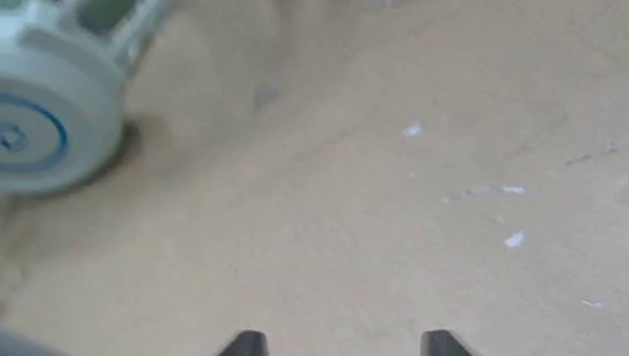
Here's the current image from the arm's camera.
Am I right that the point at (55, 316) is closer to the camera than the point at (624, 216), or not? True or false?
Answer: False.
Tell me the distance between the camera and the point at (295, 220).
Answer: 31.7 centimetres or so.
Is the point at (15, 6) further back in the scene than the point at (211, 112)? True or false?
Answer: False.
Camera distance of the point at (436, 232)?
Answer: About 28.3 centimetres from the camera.
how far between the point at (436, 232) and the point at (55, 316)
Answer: Somewhere around 17.7 centimetres.
